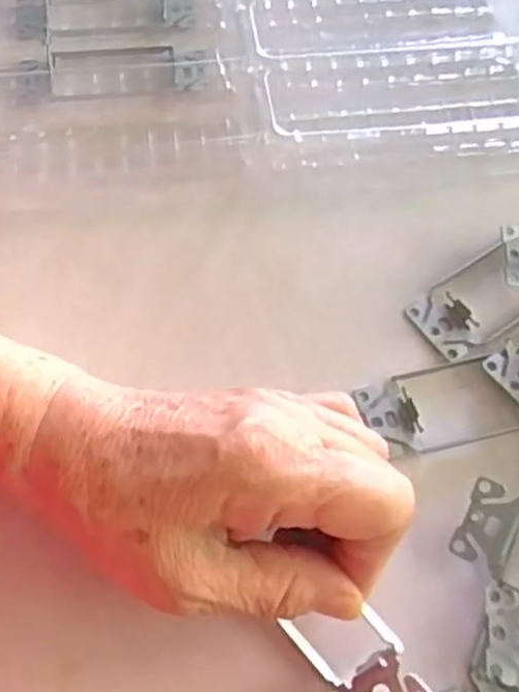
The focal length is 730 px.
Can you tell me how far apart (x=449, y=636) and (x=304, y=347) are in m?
0.13

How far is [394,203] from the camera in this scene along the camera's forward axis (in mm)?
381

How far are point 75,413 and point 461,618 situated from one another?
17.4cm

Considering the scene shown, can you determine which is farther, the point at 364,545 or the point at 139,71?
the point at 139,71

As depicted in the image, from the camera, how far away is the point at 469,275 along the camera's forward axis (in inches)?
14.46

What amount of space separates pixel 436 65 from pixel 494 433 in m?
0.21

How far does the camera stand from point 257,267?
1.181ft

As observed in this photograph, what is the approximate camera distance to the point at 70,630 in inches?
11.40

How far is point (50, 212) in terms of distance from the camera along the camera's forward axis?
36.2 cm

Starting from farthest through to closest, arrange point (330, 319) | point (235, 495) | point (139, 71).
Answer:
point (139, 71) → point (330, 319) → point (235, 495)

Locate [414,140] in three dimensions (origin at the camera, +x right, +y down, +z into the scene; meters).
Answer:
(0.084, -0.112, 0.399)

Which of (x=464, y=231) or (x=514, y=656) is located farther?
(x=464, y=231)

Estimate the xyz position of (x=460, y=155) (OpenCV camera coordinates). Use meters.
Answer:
(0.107, -0.102, 0.398)

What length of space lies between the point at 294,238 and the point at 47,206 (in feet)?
0.42

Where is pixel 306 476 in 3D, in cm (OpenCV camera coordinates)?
(1.4, 4.1, 24.1)

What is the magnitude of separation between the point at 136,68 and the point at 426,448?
0.821ft

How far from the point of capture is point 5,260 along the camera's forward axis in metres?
0.35

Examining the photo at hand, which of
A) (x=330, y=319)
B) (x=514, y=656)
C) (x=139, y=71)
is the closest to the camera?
(x=514, y=656)

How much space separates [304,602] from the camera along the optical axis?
26.2 cm

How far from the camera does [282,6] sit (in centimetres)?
41.8

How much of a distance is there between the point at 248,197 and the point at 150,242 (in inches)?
2.23

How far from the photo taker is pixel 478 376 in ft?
1.14

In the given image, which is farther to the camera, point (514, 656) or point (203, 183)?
point (203, 183)
